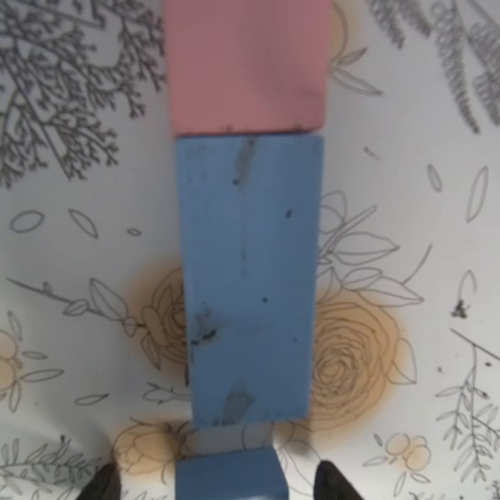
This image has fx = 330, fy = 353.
Given the gripper's current pointing direction, how far ahead of the fingertips is the pink brick at (247,67)?

0.6 cm

Looking at this frame, how far are the fingertips from the long blue brick at (249,284)?

5.9 cm

Report the pink brick at (247,67)'s offset above or below the gripper's aim line in the gripper's frame.

up 9.5 cm

Quick one: lateral offset from the jaws to the pink brick at (247,67)?

right 0.6 cm

